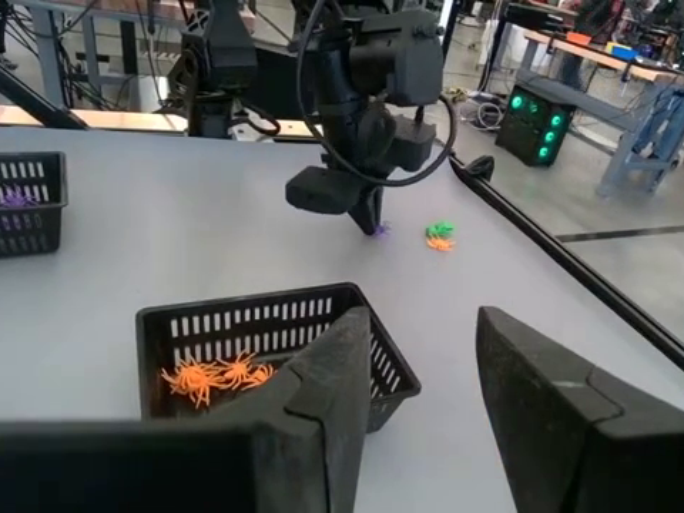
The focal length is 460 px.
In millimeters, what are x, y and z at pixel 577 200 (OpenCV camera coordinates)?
(1523, -364, 2868)

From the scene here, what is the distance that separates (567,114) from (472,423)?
3341 mm

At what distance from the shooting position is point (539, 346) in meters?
0.079

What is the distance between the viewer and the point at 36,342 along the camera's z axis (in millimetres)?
342

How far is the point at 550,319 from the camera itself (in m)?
0.446

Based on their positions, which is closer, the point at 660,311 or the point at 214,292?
the point at 214,292

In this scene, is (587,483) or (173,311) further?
(173,311)

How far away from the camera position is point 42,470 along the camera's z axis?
0.037 metres

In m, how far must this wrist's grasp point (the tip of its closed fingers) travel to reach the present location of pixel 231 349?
0.251

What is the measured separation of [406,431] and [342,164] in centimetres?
24.7

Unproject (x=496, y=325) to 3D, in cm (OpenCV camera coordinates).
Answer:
(3.1, 1.4, 9.0)

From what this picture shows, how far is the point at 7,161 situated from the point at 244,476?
1.641 feet

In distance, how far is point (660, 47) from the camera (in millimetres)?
2971

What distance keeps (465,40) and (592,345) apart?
17.867ft

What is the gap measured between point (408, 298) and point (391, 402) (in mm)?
174

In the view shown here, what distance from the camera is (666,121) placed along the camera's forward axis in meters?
3.015

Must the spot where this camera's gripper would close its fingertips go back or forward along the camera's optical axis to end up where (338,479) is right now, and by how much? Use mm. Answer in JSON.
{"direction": "back", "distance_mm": 42}

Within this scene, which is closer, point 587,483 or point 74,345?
point 587,483

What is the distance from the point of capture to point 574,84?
3.429 m

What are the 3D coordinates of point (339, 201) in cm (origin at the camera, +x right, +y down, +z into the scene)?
(-0.1, -5.1, 42.8)

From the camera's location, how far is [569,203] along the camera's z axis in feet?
9.261

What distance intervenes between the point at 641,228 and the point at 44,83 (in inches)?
120.09

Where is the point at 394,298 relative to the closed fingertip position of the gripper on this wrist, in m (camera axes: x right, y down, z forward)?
(0.030, 0.022, 0.332)

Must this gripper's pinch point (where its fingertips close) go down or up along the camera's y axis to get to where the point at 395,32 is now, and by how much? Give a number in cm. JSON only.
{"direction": "up", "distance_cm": 20.3}

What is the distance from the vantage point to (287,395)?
0.066m

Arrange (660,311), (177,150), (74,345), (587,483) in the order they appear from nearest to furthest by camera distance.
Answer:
(587,483), (74,345), (177,150), (660,311)

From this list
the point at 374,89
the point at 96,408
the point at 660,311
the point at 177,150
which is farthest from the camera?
the point at 660,311
